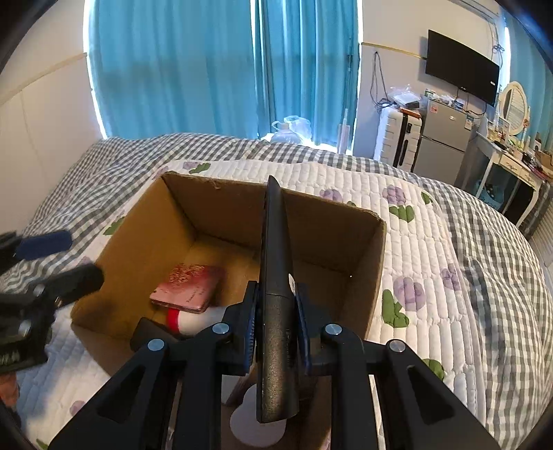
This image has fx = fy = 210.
Q: With the black remote control near 277,277 as zero, what's the depth of the open cardboard box near 138,249? (Unit: m) Just the number.
A: 0.086
Q: Estimate how far from the lens the spot at pixel 358,264 is. (Unit: m) Just the number.
A: 0.196
Q: Estimate the camera's range to the spot at pixel 399,116. (Unit: m) Just the number.
A: 1.126
